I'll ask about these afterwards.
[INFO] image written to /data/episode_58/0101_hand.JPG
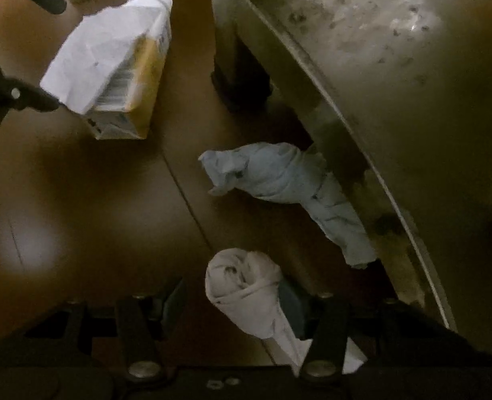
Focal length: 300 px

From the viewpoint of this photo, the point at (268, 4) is 0.110 m away.
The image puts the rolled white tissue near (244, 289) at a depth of 0.157 m.
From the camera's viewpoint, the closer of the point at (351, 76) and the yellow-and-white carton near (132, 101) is the point at (351, 76).
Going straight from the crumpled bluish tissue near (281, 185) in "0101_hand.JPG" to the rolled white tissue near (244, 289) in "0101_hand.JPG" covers 0.063 m.
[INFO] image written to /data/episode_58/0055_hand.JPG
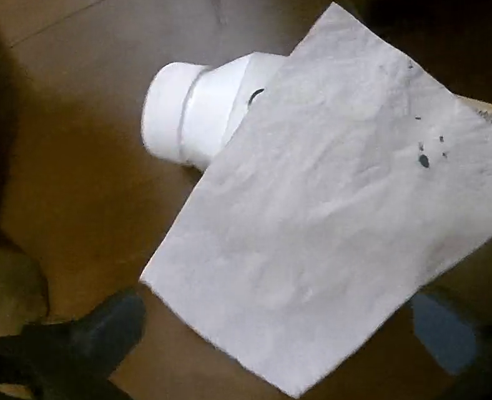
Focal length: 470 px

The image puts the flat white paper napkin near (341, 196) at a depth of 0.133 m.
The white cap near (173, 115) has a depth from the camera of 0.168 m.
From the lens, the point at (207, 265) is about 0.156 m away.
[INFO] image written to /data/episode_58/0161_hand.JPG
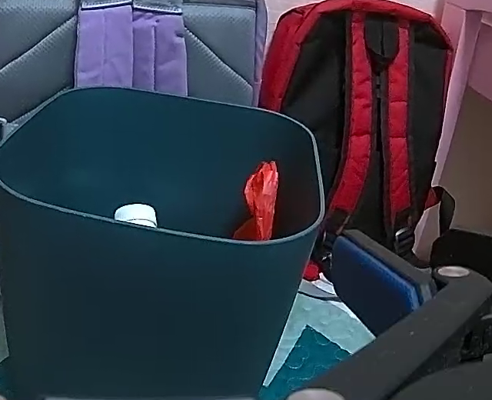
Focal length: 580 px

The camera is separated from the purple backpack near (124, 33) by 0.532 m.
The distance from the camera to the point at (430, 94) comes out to 0.795 m.
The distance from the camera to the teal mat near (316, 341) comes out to 0.698 m.
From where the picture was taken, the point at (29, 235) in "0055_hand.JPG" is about 0.217 m away.
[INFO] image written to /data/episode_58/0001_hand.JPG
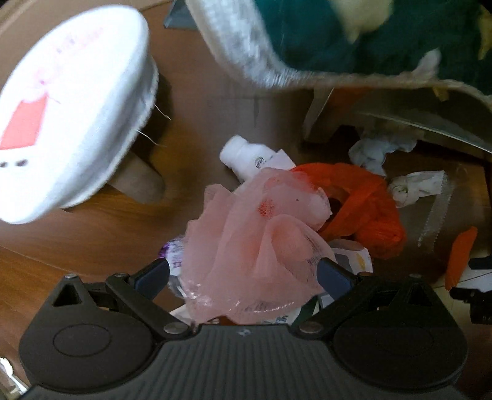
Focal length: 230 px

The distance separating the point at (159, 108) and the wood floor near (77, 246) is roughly 0.264 m.
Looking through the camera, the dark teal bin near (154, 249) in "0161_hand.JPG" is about 0.328 m away.
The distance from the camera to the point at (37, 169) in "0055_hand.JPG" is 0.223 m.
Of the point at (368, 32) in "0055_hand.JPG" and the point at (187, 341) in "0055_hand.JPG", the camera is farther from the point at (187, 341) in "0055_hand.JPG".
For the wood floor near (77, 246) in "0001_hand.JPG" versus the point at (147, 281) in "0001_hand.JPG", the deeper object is the wood floor near (77, 246) in "0001_hand.JPG".
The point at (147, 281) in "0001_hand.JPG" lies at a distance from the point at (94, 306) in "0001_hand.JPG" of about 0.045 m.
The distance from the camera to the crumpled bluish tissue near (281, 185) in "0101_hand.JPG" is 0.173 m.
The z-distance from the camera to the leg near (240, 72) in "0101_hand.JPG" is 0.180 m.
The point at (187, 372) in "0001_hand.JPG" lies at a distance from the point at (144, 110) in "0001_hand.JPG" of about 0.207 m.
